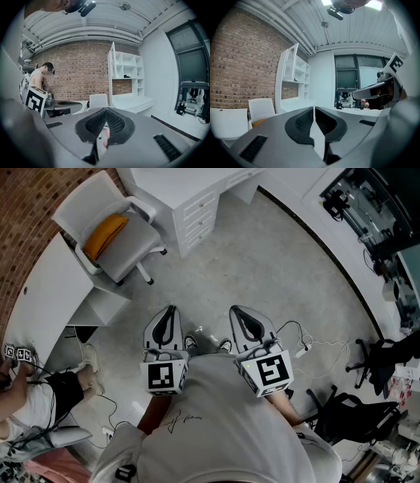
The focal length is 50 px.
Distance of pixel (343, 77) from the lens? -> ~1.85 m
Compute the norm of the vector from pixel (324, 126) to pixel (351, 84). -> ~2.20 m
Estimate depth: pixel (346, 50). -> ~1.58 m
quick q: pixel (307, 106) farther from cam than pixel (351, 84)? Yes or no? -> no
